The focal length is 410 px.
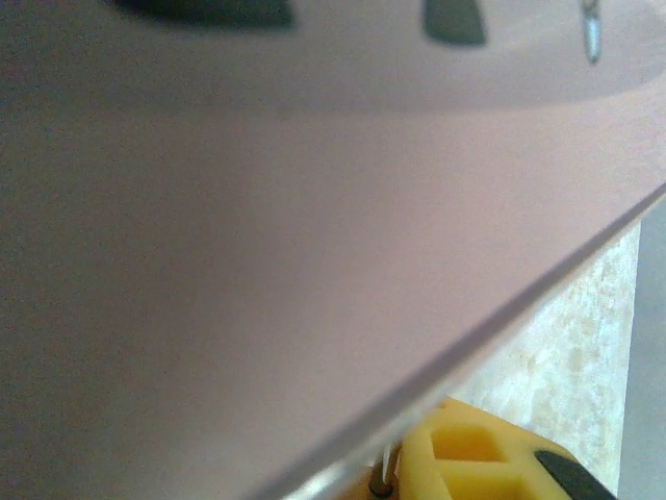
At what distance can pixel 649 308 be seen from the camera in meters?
0.46

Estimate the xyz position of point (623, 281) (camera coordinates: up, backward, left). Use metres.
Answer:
(-0.027, -0.380, -0.279)

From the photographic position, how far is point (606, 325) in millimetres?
347

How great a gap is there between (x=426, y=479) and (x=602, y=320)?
0.36 meters

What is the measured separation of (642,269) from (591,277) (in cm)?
22.3

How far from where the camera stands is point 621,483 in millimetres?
457

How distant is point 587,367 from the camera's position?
1.047ft

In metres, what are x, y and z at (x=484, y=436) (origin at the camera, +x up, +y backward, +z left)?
(-0.030, -0.067, -0.026)

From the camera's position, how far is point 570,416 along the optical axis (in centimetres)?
29.8

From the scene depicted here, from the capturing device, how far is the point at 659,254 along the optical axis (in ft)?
1.51

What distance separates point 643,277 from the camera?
1.535 feet

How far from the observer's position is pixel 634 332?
46.7 centimetres

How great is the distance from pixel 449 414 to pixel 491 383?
0.15m

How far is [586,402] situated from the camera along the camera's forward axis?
1.055 ft

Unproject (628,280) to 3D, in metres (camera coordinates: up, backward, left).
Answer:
(-0.026, -0.391, -0.292)

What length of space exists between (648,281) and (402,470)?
54.0 centimetres
